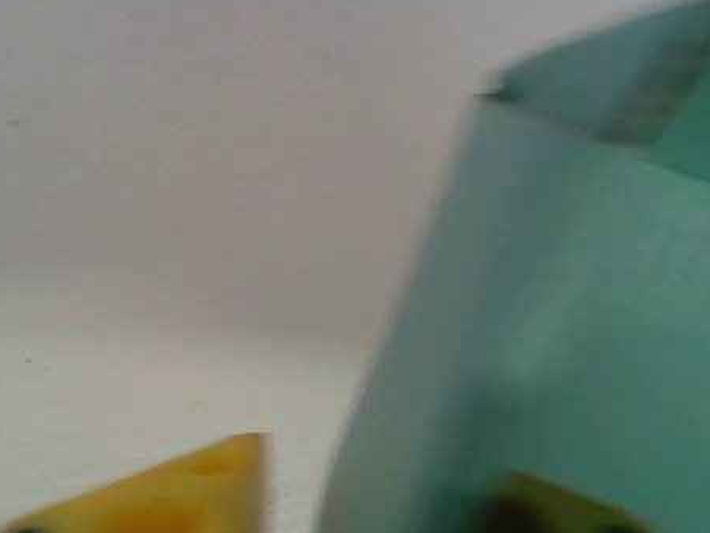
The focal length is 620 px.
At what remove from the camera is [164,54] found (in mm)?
182

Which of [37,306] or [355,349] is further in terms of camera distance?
[355,349]

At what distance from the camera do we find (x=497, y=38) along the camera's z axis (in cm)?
22.8

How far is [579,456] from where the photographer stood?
8.46 inches

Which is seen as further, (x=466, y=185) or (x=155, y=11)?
(x=466, y=185)

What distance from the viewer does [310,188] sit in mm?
195

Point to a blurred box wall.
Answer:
(624, 300)

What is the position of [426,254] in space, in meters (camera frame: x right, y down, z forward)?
(0.023, -0.004, 0.208)

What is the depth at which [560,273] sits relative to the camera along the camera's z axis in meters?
0.219

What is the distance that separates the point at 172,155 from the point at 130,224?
0.96 inches

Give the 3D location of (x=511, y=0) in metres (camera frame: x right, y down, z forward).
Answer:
(0.059, -0.100, 0.232)

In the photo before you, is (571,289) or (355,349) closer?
(355,349)

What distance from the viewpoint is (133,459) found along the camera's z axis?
6.60 inches

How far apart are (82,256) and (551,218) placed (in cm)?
15.2

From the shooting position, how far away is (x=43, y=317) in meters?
0.163

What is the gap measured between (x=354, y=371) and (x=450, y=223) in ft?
0.197

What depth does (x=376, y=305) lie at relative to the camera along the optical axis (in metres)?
0.199

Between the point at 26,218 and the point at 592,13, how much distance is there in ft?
0.722
